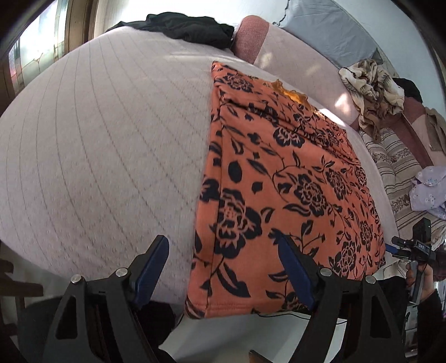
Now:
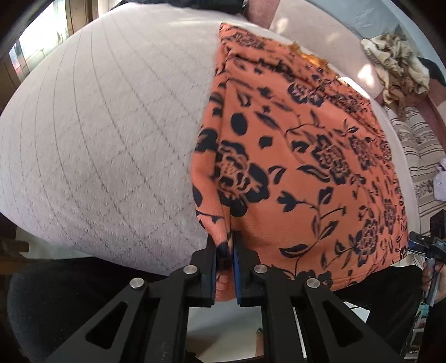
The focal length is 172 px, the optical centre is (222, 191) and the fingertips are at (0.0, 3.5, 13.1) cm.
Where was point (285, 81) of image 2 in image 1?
[271, 126]
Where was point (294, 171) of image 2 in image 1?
[280, 210]
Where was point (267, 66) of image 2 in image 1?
[255, 110]
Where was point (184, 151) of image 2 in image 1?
[191, 197]
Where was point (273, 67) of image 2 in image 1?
[260, 111]
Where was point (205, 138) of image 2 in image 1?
[208, 188]
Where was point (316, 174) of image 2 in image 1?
[299, 210]
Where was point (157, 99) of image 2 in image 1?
[162, 145]
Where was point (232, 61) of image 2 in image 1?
[225, 106]
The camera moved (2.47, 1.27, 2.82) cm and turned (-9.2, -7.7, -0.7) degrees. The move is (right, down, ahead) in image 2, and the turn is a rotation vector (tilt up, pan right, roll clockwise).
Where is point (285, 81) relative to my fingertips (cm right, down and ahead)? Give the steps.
In image 1: (271, 126)
Lens distortion: too large to triangulate
Depth ≈ 19.2 cm
Right of the camera ≈ 8.7 cm
Down from the camera ≈ -15.4 cm
Offset = (right, down, depth) - fingertips = (8.7, -15.4, 19.2) - (0.0, 3.5, 13.1) = (8.7, -18.9, 6.1) cm
If I closed now, would that point be between the fingertips? no
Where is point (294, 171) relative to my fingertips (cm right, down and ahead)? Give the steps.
In image 1: (280, 210)
Lens distortion: too large to triangulate
Depth ≈ 15.8 cm
Right of the camera ≈ 7.1 cm
Down from the camera ≈ -2.0 cm
Offset = (right, down, depth) - fingertips = (7.1, -2.0, 15.8) - (0.0, 3.5, 13.1) = (7.1, -5.5, 2.7) cm
If I closed now, would that point be between the fingertips? no
